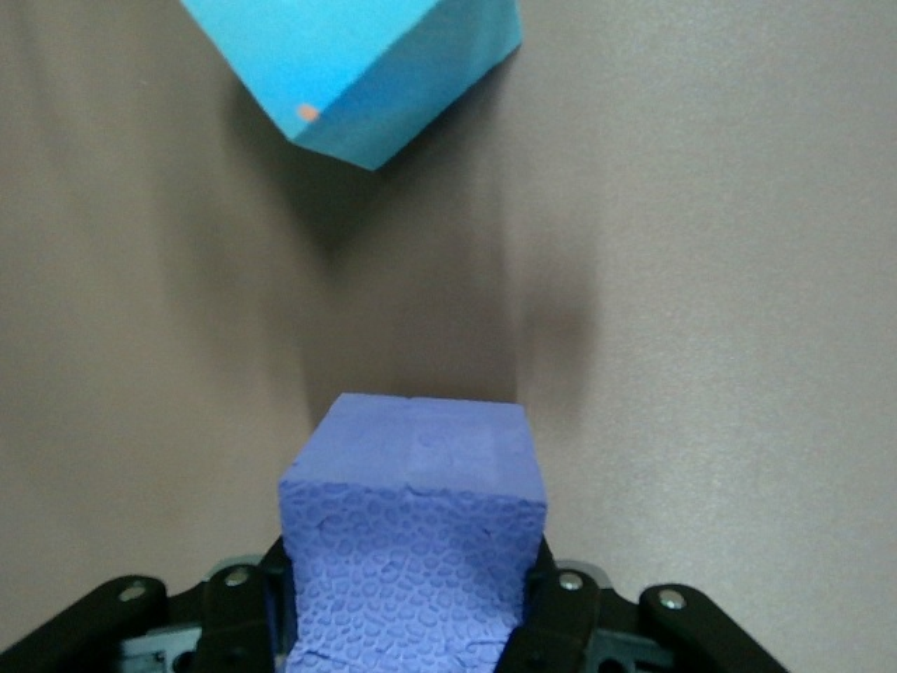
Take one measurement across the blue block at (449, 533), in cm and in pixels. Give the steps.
Real span ≈ 5.7 cm
Opposite edges: (283, 533), (541, 533)
Span in pixels = 541 - 283 = 258 px
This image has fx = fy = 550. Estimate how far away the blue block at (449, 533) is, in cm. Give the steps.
Distance = focal length × real span / span in pixels = 550 × 5.7 / 258 = 12.2 cm
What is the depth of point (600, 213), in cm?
16.2
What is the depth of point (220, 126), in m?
0.18
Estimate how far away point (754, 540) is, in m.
0.17
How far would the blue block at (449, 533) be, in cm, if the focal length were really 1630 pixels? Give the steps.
Distance = focal length × real span / span in pixels = 1630 × 5.7 / 258 = 36.0 cm
